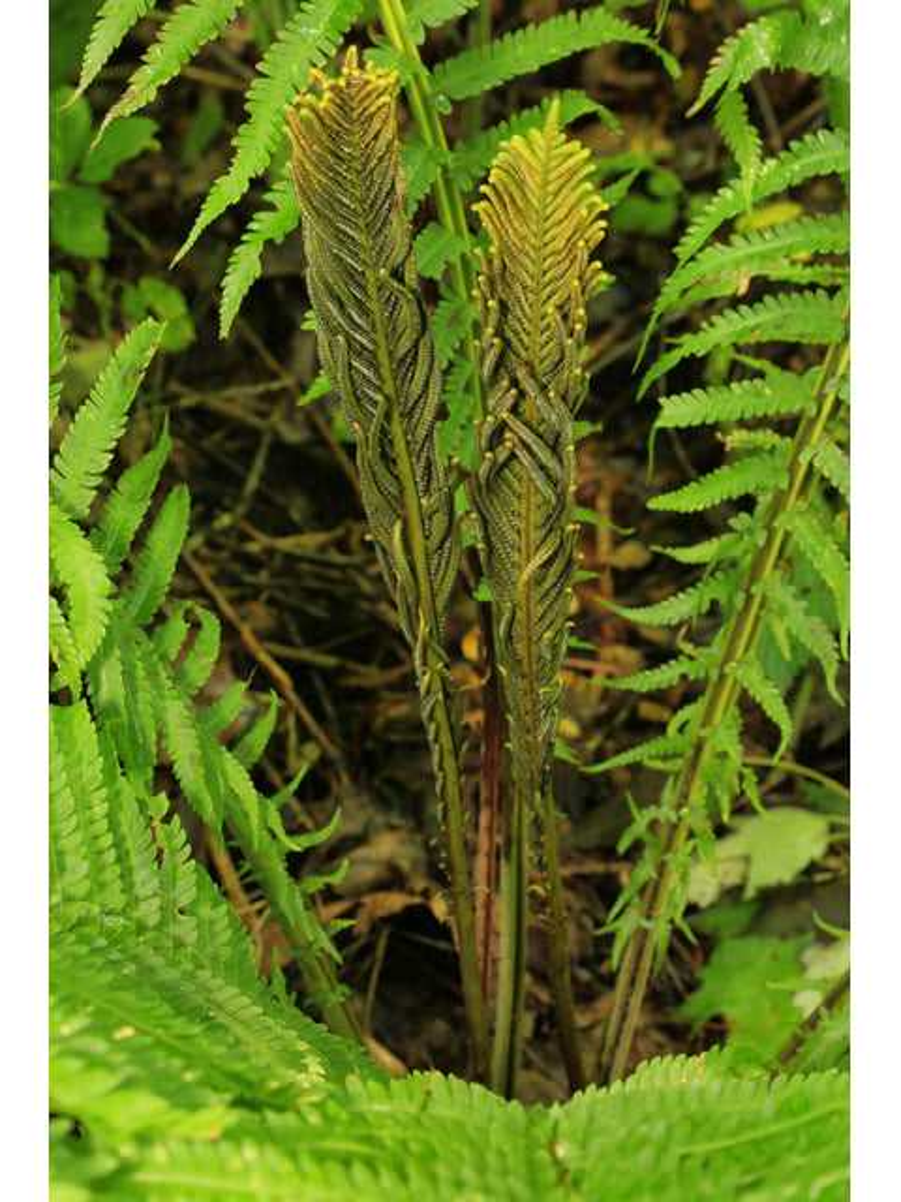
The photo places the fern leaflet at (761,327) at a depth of 52.3 cm.
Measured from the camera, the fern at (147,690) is 47.1 cm away.
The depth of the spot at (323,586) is 74.3 cm.
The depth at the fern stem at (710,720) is 57.4 cm.
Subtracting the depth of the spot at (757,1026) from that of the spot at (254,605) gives 12.0 cm.
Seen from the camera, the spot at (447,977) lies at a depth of 66.0 cm.
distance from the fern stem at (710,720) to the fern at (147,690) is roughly 25.7 cm
